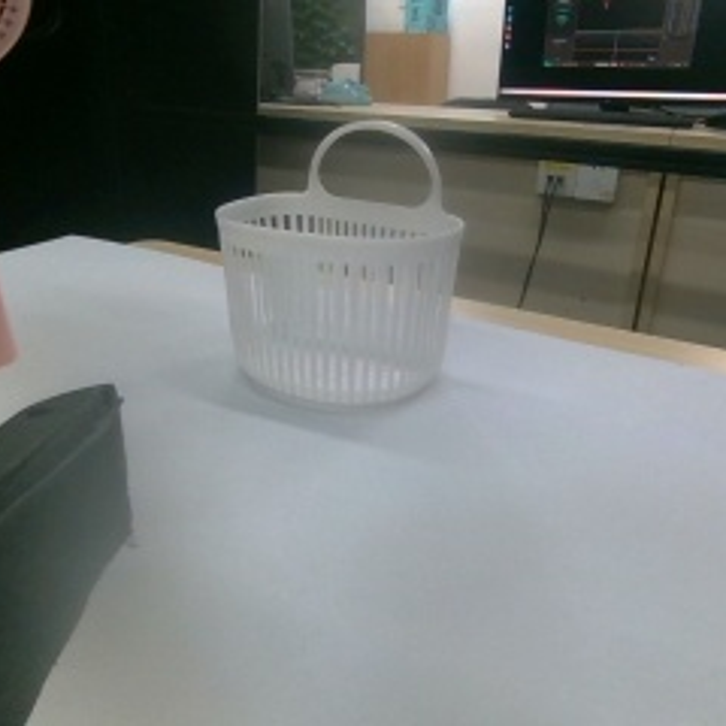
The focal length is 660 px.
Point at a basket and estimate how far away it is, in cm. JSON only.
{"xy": [340, 264], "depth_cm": 31.7}
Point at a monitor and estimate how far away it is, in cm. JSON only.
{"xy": [615, 52], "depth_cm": 163.3}
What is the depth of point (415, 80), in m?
2.36
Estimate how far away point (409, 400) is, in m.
0.36
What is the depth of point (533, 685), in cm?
19.7
